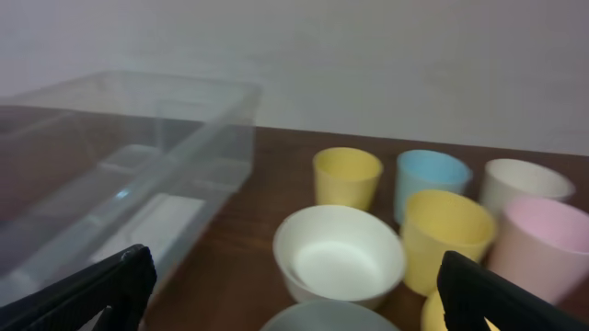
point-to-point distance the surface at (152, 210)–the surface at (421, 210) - 25.1 centimetres
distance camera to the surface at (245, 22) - 53.3 centimetres
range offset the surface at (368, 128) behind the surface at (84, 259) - 41.1 centimetres
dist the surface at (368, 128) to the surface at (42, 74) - 73.5 centimetres
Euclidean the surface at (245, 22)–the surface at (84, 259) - 47.4 centimetres
